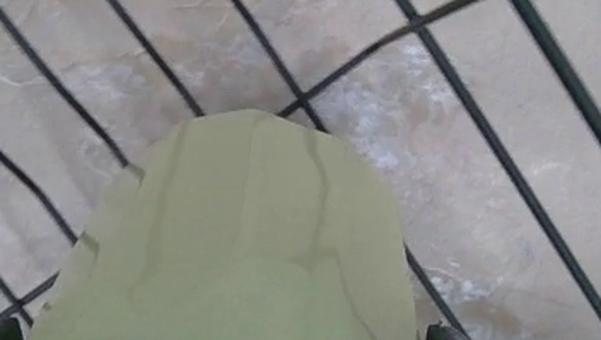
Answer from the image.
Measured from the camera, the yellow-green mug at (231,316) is 0.113 meters away.
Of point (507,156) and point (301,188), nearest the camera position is point (301,188).
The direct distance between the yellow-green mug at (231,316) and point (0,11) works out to 0.158 meters.
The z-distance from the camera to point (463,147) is 0.241 meters.
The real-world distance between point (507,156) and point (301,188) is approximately 0.115 meters.
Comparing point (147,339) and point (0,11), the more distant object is point (0,11).
